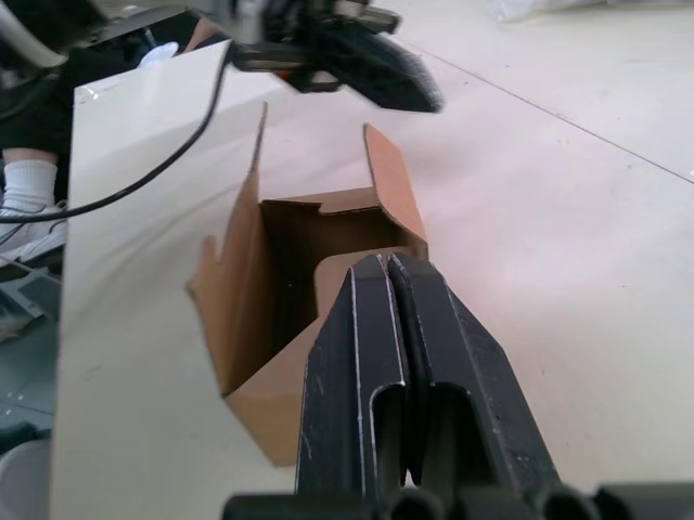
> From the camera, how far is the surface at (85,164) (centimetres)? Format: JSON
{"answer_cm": 40.3}
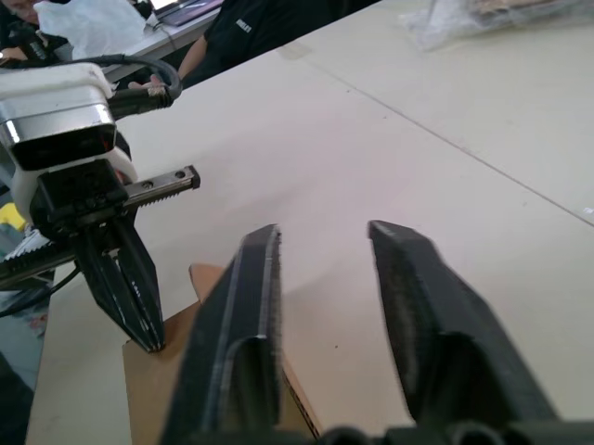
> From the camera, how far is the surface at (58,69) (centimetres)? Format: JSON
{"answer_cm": 15.8}
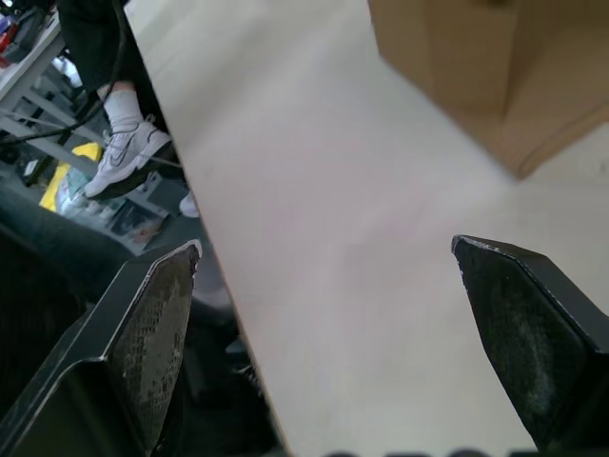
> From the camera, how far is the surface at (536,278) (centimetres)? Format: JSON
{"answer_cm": 6.9}
